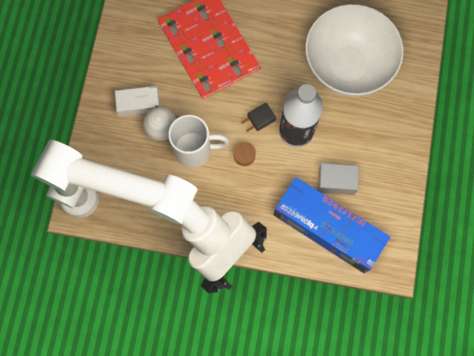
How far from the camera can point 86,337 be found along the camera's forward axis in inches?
77.65

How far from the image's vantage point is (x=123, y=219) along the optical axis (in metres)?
1.300

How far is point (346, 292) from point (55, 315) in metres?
0.853

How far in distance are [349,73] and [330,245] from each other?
1.192 feet

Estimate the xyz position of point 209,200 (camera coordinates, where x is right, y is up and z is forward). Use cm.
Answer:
(-5.2, -4.3, 130.8)

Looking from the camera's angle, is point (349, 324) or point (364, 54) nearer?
point (364, 54)

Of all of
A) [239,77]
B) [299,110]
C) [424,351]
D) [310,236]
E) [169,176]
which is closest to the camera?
[169,176]

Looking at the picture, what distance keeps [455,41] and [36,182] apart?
139.9cm

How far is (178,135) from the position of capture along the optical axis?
131.3cm

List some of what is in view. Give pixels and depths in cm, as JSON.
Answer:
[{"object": "ball", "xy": [158, 123], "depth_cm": 127.9}, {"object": "box", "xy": [136, 101], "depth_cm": 132.3}]

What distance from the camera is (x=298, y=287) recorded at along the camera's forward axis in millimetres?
2006

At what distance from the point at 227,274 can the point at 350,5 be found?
0.961 m

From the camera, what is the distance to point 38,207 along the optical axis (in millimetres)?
2064

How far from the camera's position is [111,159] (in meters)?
1.328

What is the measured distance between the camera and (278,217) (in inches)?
50.70

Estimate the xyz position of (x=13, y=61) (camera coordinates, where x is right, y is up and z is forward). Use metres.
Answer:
(-0.715, 0.373, 2.178)

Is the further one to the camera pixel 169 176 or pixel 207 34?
pixel 207 34

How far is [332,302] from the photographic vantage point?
6.547 ft
